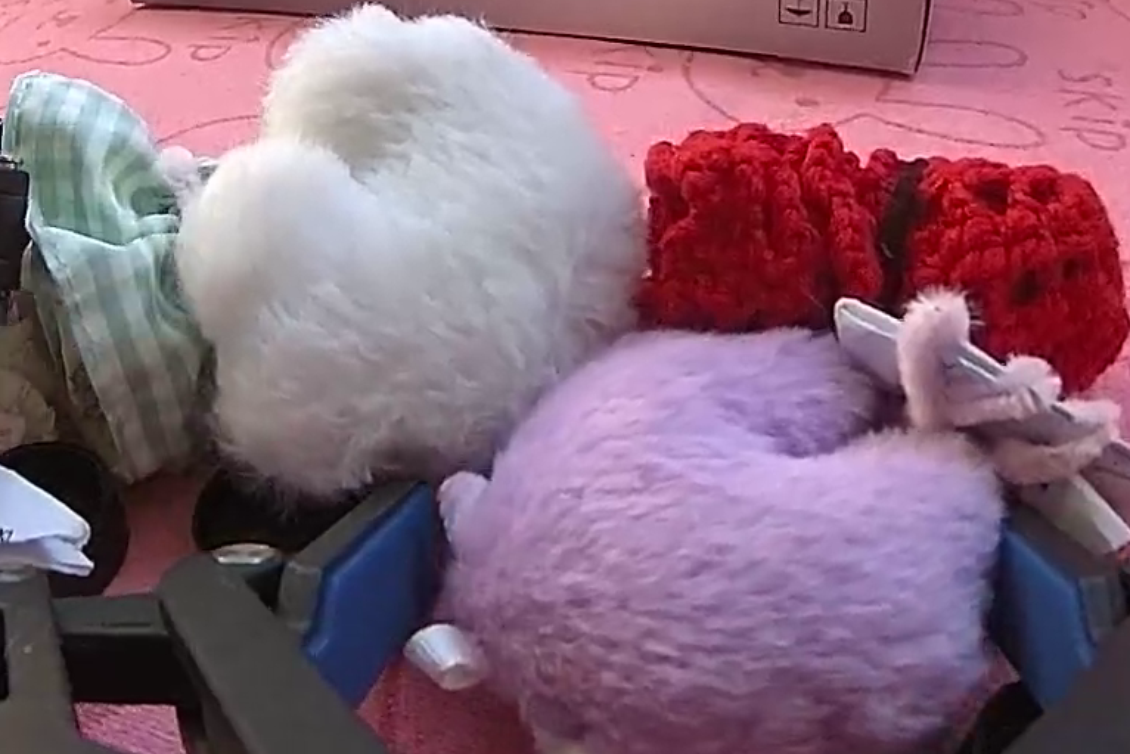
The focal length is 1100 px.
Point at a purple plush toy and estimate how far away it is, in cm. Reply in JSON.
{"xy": [733, 570], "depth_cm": 11.9}
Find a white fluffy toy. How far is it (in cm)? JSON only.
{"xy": [409, 304], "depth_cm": 15.5}
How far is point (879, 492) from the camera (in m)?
0.133
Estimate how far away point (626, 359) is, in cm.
15.5
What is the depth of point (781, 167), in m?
0.178
